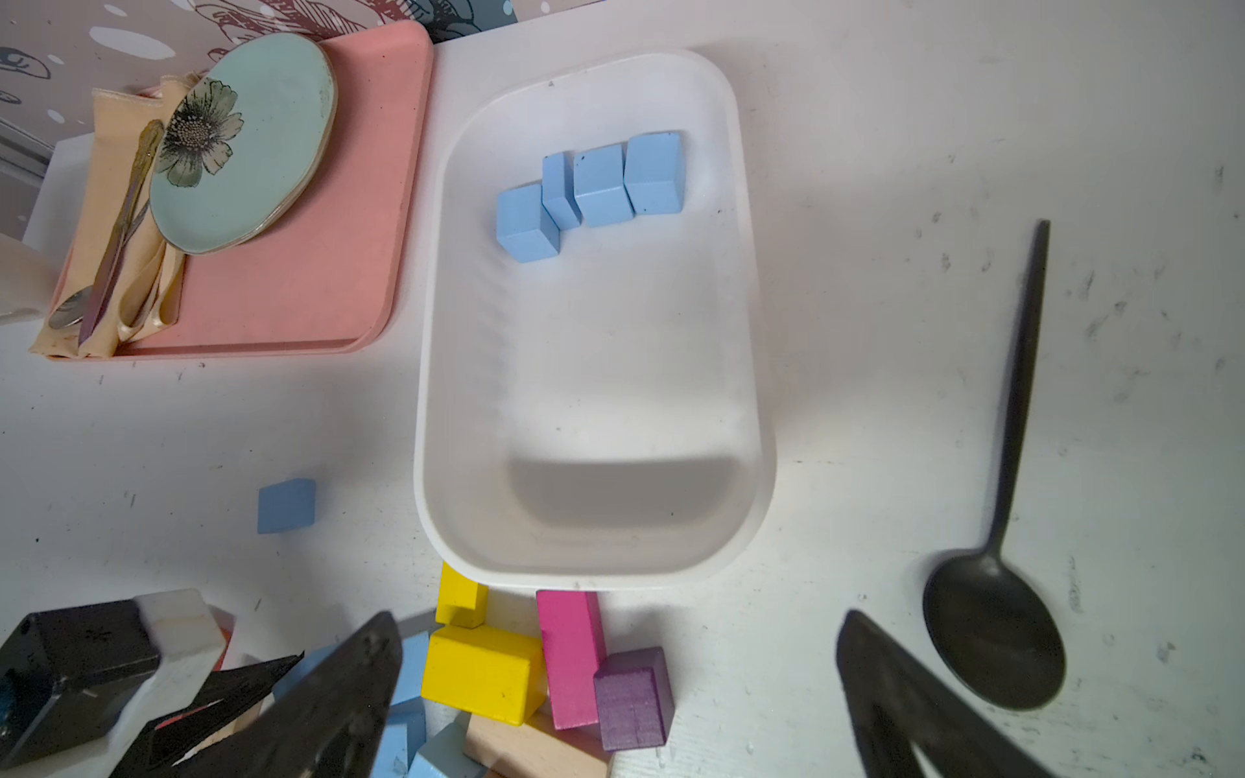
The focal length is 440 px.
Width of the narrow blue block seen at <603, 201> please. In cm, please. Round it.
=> 3cm
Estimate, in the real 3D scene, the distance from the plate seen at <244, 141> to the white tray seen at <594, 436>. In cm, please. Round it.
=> 41cm
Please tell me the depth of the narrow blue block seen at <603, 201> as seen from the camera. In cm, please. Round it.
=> 26cm
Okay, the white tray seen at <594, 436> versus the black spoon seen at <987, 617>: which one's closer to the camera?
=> the black spoon
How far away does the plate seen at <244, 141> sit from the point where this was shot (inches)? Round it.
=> 15in
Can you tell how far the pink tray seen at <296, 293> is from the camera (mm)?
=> 342mm
